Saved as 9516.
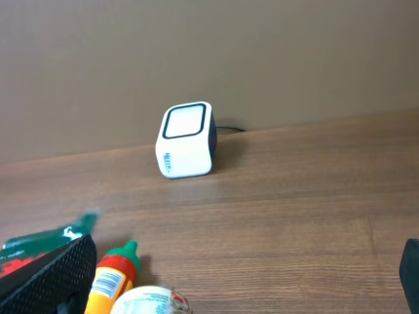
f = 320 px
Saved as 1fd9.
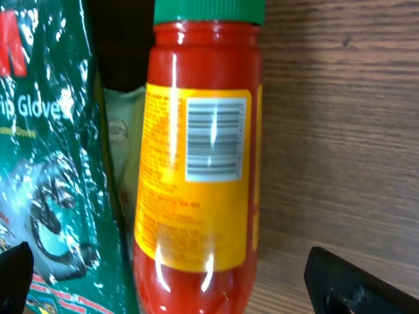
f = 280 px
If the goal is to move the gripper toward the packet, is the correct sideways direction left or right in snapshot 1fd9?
left

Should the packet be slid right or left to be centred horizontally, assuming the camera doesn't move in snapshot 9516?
right

